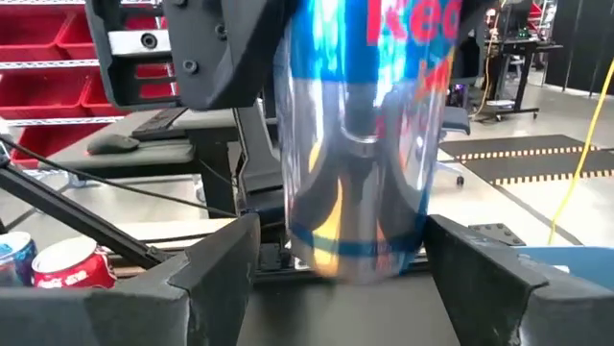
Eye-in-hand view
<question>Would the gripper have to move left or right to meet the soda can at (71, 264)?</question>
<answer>left</answer>
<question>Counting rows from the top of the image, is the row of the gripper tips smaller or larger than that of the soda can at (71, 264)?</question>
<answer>smaller</answer>
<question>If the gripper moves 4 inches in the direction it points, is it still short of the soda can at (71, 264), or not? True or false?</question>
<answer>true</answer>
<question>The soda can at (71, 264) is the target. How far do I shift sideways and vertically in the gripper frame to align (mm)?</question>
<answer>left 246 millimeters and down 133 millimeters</answer>
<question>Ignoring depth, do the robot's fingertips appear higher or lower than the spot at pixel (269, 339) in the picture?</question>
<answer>higher</answer>
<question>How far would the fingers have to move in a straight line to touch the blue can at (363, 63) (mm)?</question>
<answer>~57 millimeters</answer>
